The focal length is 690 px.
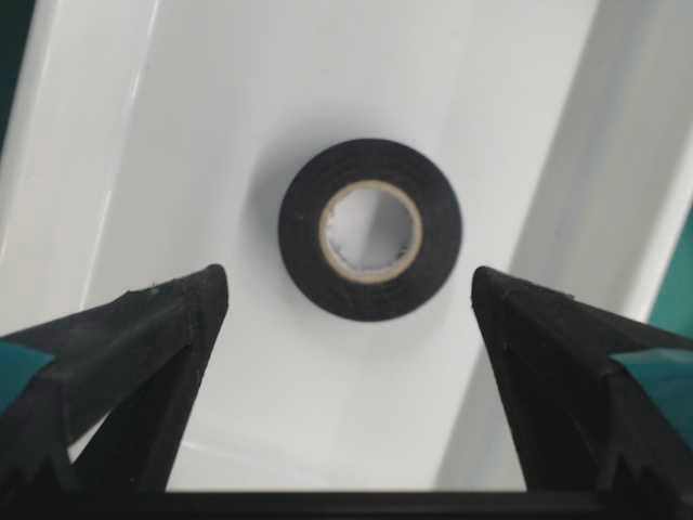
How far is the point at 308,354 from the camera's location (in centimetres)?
27.0

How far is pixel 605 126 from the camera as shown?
25.1 centimetres

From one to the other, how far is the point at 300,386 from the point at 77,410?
181 mm

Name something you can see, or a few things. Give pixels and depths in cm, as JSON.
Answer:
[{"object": "black tape", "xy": [303, 230], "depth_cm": 24.4}, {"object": "white case", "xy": [271, 412], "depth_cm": 27.4}]

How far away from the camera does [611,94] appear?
0.250 m

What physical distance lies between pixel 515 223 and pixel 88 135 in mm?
160

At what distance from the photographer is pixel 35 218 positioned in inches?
9.26

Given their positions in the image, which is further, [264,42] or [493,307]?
[264,42]

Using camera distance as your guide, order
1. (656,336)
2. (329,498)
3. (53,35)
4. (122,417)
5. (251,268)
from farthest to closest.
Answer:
1. (251,268)
2. (53,35)
3. (122,417)
4. (656,336)
5. (329,498)

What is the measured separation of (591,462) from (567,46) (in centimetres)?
17.4

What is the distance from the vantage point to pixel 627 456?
0.090 m

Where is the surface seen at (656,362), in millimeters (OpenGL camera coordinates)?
(46, -15, -99)

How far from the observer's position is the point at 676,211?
0.221 meters

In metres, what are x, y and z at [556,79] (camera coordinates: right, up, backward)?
(0.081, 0.064, -0.251)

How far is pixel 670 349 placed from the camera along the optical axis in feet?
0.343

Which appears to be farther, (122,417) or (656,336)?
(122,417)

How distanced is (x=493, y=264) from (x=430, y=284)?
3.2 centimetres

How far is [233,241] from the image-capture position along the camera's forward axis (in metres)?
0.263
